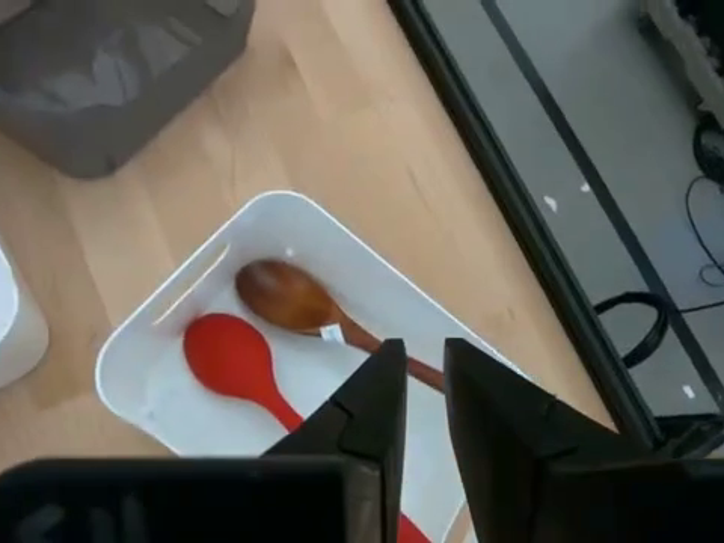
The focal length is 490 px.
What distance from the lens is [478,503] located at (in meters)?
0.081

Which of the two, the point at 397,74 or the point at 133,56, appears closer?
the point at 133,56

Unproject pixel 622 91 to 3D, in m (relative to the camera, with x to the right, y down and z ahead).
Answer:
(1.021, -0.706, 1.870)

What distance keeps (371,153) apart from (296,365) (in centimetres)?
18.3

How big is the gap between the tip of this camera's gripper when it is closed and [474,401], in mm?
28

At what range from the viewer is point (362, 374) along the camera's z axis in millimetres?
84

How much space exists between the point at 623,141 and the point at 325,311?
6.071ft

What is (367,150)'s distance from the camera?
38.3 cm

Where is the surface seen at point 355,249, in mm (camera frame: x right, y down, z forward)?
(-4, -12, 271)

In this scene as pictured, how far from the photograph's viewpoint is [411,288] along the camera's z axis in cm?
26.7

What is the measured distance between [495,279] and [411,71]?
0.198m

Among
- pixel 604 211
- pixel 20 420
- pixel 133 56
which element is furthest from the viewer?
pixel 604 211

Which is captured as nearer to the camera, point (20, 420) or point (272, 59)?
point (20, 420)

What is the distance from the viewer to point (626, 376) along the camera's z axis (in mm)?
365

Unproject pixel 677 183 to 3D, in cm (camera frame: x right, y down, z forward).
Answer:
(117.9, -32.9, 177.1)

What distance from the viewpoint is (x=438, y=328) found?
274 mm

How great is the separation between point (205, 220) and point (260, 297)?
0.075m

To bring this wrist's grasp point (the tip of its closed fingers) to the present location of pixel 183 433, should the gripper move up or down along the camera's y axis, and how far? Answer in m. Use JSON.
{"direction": "down", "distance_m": 0.070}

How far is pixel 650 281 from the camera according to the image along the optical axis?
1564mm

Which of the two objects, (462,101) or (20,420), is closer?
(20,420)

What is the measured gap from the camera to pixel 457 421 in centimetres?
9.1

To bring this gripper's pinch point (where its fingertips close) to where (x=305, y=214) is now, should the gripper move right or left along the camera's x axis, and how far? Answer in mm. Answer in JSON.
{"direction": "left", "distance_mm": 44}

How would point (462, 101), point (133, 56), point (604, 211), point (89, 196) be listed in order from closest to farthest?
point (89, 196)
point (133, 56)
point (462, 101)
point (604, 211)

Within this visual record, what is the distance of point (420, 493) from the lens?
0.258 meters

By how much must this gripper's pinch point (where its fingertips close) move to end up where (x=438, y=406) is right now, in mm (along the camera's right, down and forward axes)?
(31, 60, 172)

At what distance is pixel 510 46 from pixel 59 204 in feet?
6.022

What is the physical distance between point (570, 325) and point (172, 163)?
0.317 meters
